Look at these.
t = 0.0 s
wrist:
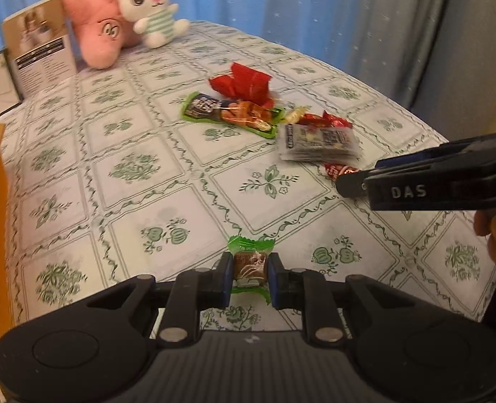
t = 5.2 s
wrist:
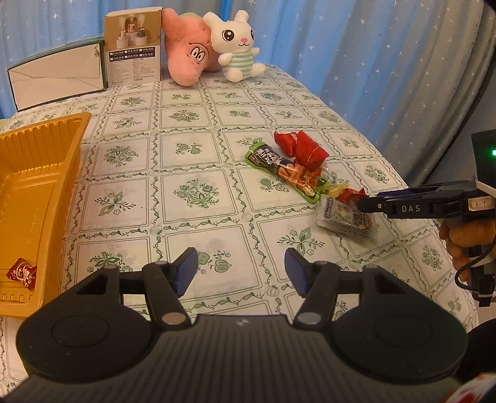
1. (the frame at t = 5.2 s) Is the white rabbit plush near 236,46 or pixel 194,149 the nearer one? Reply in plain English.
Going with pixel 194,149.
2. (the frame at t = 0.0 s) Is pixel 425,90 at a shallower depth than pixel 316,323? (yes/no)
No
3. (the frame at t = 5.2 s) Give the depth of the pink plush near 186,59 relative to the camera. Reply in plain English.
Roughly 0.442 meters from the viewpoint.
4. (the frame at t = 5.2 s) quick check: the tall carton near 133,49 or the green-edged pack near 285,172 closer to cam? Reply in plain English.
The nearer one is the green-edged pack.
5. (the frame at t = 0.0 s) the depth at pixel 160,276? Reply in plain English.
Around 0.178 meters.
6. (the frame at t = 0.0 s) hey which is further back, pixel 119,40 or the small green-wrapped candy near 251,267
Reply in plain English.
The more distant is pixel 119,40.
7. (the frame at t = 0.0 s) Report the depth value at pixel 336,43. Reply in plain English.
Approximately 0.910 meters.
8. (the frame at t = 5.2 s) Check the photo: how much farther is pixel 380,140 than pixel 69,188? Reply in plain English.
0.792 meters farther.
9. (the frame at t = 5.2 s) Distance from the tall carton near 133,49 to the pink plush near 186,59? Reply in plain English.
It's about 0.127 meters.
